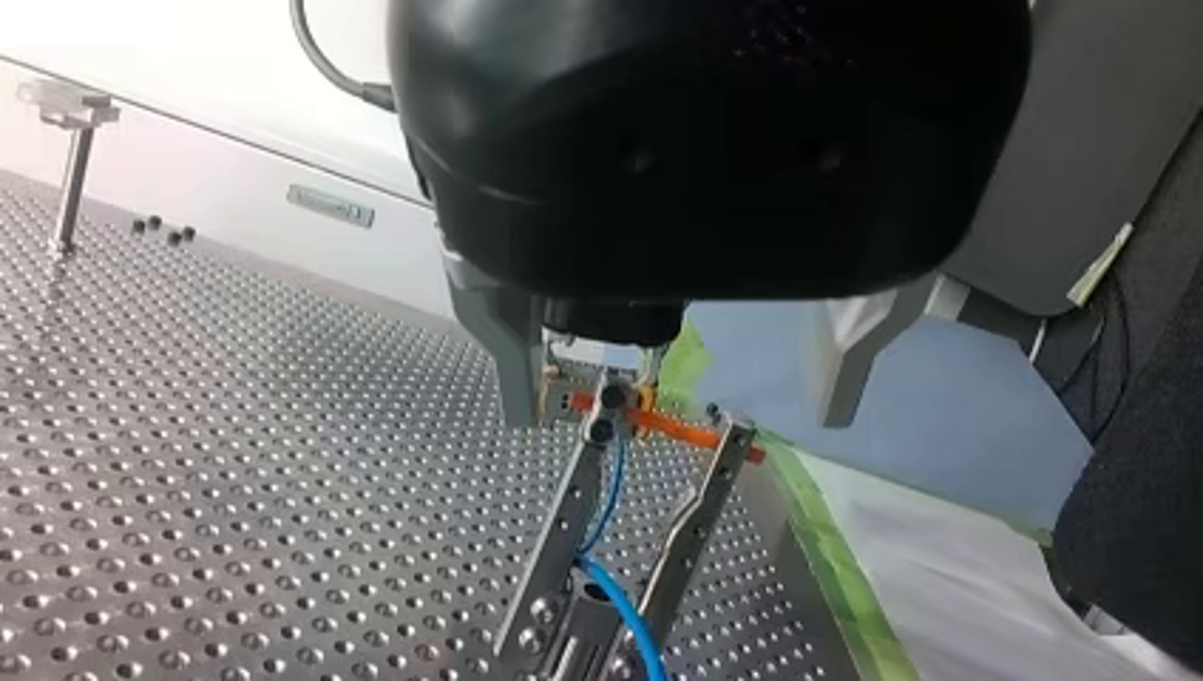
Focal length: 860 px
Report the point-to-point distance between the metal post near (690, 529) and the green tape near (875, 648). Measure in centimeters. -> About 35.7 cm apart.
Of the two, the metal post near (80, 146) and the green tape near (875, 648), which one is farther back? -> The metal post is further away.
